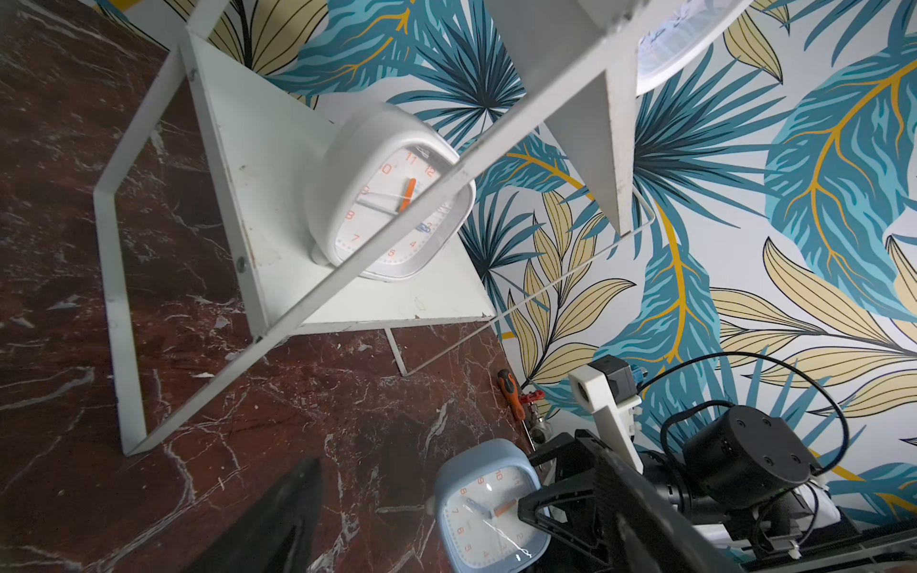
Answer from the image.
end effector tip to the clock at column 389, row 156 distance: 13.4 cm
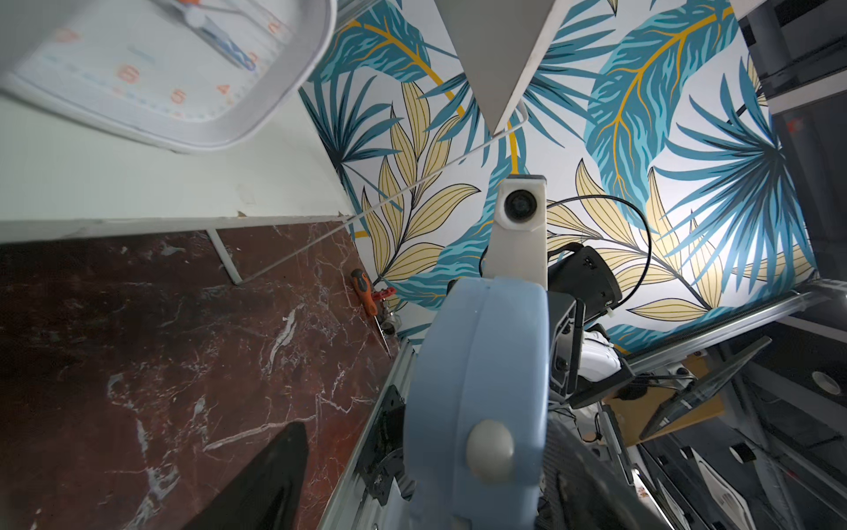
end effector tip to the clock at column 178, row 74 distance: 14.6 cm
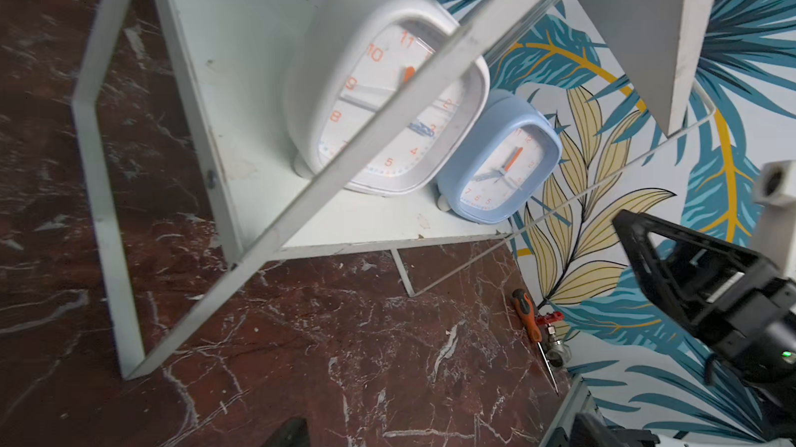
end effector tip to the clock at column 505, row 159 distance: 19.9 cm
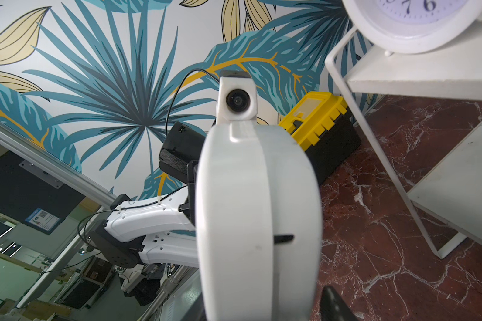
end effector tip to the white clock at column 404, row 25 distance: 17.0 cm
